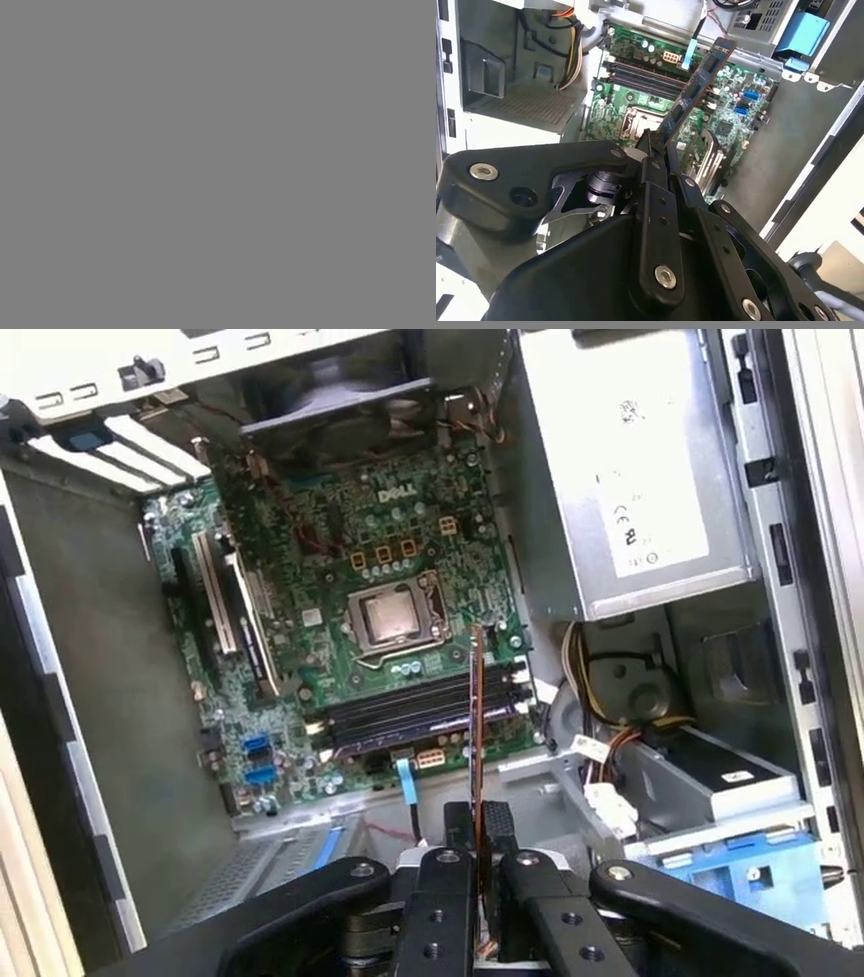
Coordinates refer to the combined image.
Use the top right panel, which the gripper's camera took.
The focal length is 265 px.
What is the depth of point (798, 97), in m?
0.32
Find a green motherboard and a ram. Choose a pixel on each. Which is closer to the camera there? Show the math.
Green motherboard: at (730, 106), depth ≈ 38.1 cm
Ram: at (701, 86), depth ≈ 14.1 cm
Compare the depths: 14.1 < 38.1
Closer: ram
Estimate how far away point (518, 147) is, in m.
0.08
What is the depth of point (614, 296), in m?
0.06
